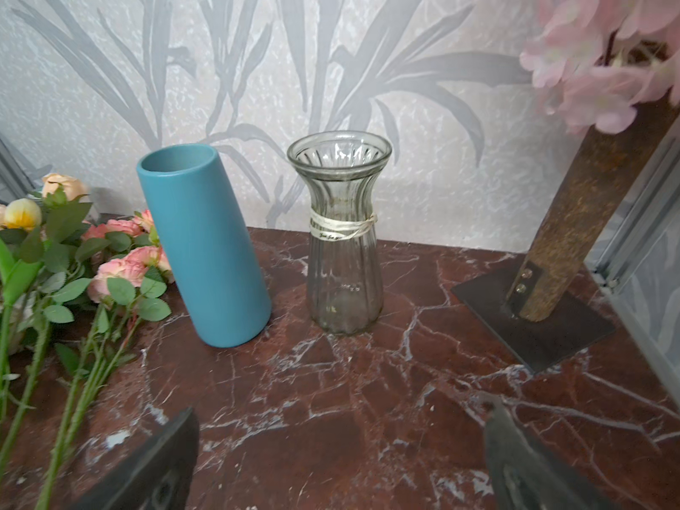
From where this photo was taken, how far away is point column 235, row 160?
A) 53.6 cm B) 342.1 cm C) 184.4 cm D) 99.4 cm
A)
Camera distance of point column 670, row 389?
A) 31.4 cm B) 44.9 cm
A)
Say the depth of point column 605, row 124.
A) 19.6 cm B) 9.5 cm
A)
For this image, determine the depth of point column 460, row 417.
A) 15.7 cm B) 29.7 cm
B)
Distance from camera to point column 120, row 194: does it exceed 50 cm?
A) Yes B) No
A)
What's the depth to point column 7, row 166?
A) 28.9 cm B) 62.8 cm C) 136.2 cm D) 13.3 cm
B)
